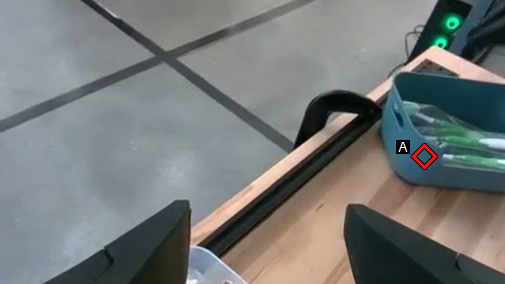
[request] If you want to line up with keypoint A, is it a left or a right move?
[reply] Right.
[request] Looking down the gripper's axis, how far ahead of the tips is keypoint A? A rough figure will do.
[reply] 32 centimetres.
